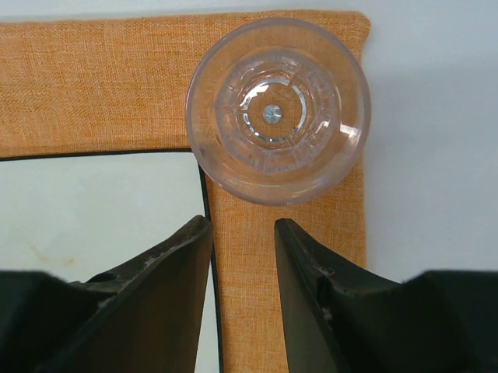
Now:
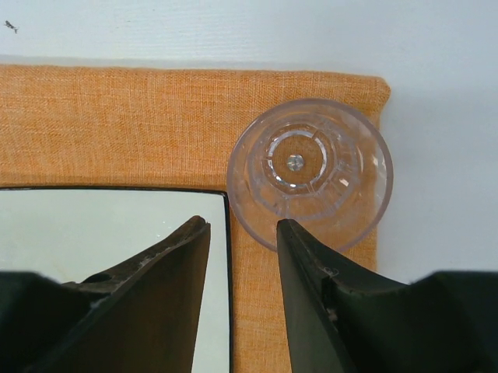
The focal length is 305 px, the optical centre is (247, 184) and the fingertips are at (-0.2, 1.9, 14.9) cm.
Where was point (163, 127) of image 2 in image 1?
[127, 84]
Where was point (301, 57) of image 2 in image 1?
out of view
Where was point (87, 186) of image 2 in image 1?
[54, 155]
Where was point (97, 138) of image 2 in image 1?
[58, 102]
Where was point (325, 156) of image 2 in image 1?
[304, 106]
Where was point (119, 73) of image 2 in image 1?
[72, 25]
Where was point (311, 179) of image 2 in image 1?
[291, 132]
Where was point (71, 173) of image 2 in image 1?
[35, 143]
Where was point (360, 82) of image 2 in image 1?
[337, 17]
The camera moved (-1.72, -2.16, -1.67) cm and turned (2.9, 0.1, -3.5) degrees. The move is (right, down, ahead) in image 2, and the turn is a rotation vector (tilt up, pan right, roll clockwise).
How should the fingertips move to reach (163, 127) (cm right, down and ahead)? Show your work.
Match in image 1: (127, 84)
Lens distortion: small
Corrected for the turn = (127, 84) rotated by (-2.9, -0.1, 3.5) degrees = (134, 94)
Shift in y = 94 - 127 = -33 px
Pixels from centre = 94 - 184 = -90 px
Depth = (focal length * move down - pixels from centre * move ahead) / shift = (305 * (-2.16) - (-90) * (-1.67)) / (-33) = (-658.8 - 150.3) / (-33) = -809.1 / (-33) = 24.5 cm
Right of the camera = (x - centre x) * depth / focal length = (163 - 247) * 24.5 / 305 = -6.7 cm
Down from the camera = (y - centre y) * depth / focal length = (127 - 184) * 24.5 / 305 = -4.6 cm
From the fingertips = (right, down, depth) - fingertips = (-6.7, -4.6, 24.5) - (-0.2, 1.9, 14.9) = (-6.5, -6.5, 9.6) cm
Between the fingers? no
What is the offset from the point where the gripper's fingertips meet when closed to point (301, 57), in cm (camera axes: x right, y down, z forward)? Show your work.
Match in image 1: out of view, so can't triangulate
Depth: about 23.9 cm
Right of the camera = (x - centre x) * depth / focal length = (301 - 247) * 23.9 / 305 = 4.2 cm
Down from the camera = (y - centre y) * depth / focal length = (57 - 184) * 23.9 / 305 = -10.0 cm
From the fingertips = (right, down, depth) - fingertips = (4.2, -10.0, 23.9) - (-0.2, 1.9, 14.9) = (4.4, -11.9, 9.0) cm
Between the fingers? no
